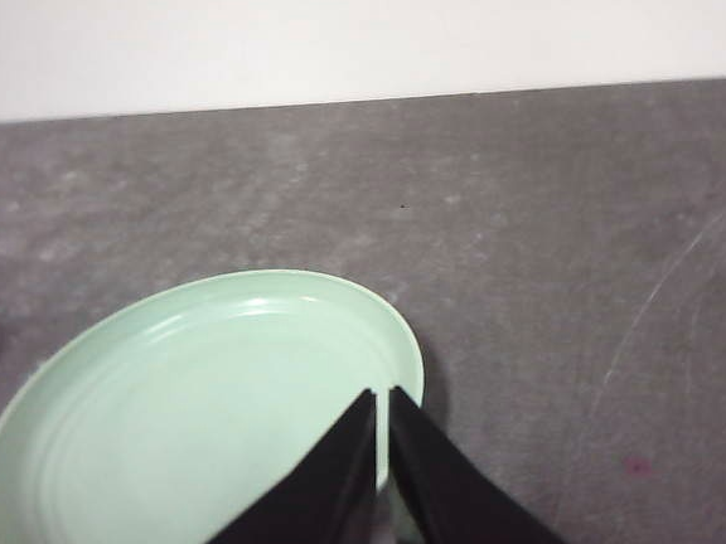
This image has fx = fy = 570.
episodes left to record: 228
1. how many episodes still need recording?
228 episodes
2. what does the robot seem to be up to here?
picking up or placing a plate
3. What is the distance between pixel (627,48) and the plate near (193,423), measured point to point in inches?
23.6 inches.
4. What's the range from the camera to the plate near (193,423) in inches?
11.3 inches.
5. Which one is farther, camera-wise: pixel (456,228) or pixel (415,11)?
Pixel (415,11).
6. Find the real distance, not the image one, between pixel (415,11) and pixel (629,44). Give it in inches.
9.4 inches.
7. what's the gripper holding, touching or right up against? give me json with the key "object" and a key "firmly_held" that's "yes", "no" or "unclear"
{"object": "light green plate", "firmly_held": "unclear"}
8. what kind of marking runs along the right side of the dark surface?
a thin, pale curved line
